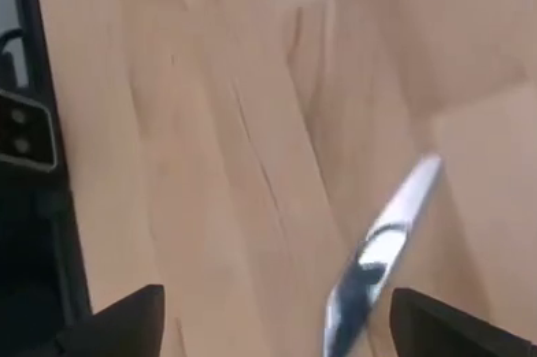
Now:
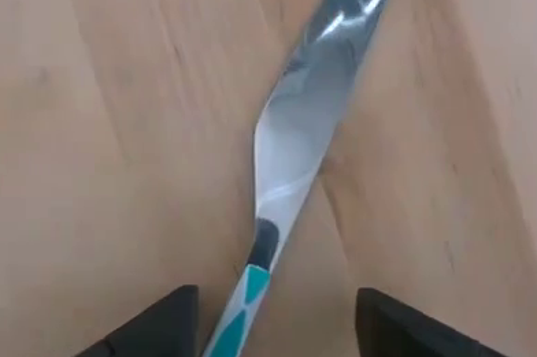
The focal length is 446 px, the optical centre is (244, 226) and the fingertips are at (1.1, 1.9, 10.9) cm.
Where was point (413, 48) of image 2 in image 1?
[430, 258]
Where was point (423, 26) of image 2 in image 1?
[440, 242]
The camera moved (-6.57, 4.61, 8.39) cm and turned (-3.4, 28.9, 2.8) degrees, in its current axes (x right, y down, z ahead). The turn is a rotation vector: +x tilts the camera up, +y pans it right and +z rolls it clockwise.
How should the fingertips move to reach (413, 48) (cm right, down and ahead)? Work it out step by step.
Match in image 1: (430, 258)
Lens distortion: small
Corrected for the turn = (430, 258) rotated by (3.4, -28.9, -2.8) degrees = (196, 226)
Disparity in x = 196 - 413 = -217 px
Pixels from centre = 196 - 244 = -48 px
Depth = (focal length · move right - pixels from centre · move ahead) / disparity = (446 · (-6.57) - (-48) · 8.39) / (-217) = (-2930.22 - (-402.72)) / (-217) = -2527.5 / (-217) = 11.6 cm
Right of the camera = (x - centre x) · depth / focal length = (413 - 244) · 11.6 / 446 = 4.4 cm
Down from the camera = (y - centre y) · depth / focal length = (48 - 226) · 11.6 / 446 = -4.6 cm
From the fingertips = (right, down, depth) - fingertips = (4.4, -4.6, 11.6) - (1.1, 1.9, 10.9) = (3.3, -6.5, 0.7) cm
Would closing now pinch that exact spot? no
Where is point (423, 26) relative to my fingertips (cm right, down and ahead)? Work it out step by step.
Match in image 1: (440, 242)
Lens distortion: small
Corrected for the turn = (440, 242) rotated by (3.4, -28.9, -2.8) degrees = (203, 211)
Disparity in x = 203 - 423 = -220 px
Pixels from centre = 203 - 244 = -41 px
Depth = (focal length · move right - pixels from centre · move ahead) / disparity = (446 · (-6.57) - (-41) · 8.39) / (-220) = (-2930.22 - (-343.99)) / (-220) = -2586.23 / (-220) = 11.8 cm
Right of the camera = (x - centre x) · depth / focal length = (423 - 244) · 11.8 / 446 = 4.7 cm
Down from the camera = (y - centre y) · depth / focal length = (26 - 226) · 11.8 / 446 = -5.3 cm
From the fingertips = (right, down, depth) - fingertips = (4.7, -5.3, 11.8) - (1.1, 1.9, 10.9) = (3.6, -7.2, 0.9) cm
Would closing now pinch that exact spot? no
